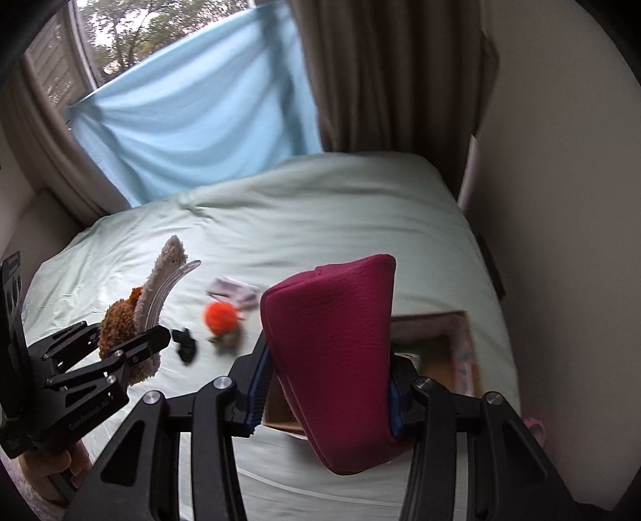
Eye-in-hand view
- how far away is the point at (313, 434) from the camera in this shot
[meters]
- 0.081 m
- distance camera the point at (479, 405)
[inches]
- 2.5 in
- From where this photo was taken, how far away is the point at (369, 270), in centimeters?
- 8.5 cm
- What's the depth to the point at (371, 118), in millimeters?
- 630 mm
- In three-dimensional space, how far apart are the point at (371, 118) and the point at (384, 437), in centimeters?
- 77.2 cm
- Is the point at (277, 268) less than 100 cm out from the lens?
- Yes
